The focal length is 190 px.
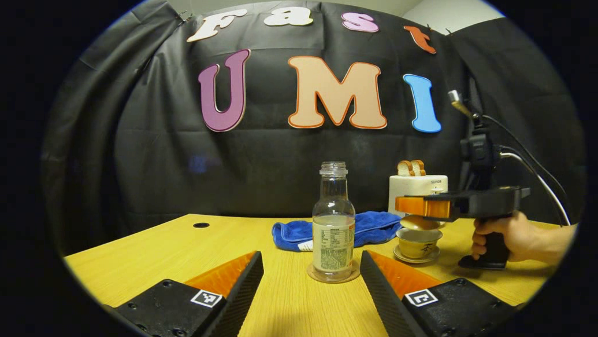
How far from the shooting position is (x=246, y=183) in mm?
658

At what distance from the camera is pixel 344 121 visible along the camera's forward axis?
0.625 metres

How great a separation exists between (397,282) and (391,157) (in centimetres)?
63.6

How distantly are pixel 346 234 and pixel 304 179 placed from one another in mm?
414

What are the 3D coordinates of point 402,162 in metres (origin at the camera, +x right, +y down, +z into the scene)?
(0.342, -0.023, 0.544)

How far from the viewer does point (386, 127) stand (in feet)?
2.067

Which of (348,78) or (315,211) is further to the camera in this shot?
(348,78)

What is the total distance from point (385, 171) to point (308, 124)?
0.342 meters

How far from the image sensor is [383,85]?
24.43 inches

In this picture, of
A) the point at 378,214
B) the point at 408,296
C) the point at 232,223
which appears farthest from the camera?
the point at 232,223

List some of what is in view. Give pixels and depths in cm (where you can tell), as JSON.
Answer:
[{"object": "blue towel", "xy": [372, 226], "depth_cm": 44.3}, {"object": "clear uncapped water bottle", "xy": [334, 223]}, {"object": "open teacup", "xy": [417, 242], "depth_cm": 23.9}, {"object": "white toaster", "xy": [417, 191], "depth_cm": 43.3}, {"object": "round coaster", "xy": [352, 276], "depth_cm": 25.5}]

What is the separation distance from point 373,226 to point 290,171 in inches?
13.86

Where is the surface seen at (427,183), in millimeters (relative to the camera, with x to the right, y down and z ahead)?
(352, 44, 416)

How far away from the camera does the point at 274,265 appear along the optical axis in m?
0.320

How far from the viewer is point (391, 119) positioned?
62.9cm

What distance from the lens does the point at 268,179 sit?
65.9cm

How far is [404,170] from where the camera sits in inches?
21.07

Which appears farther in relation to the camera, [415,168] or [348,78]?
[348,78]
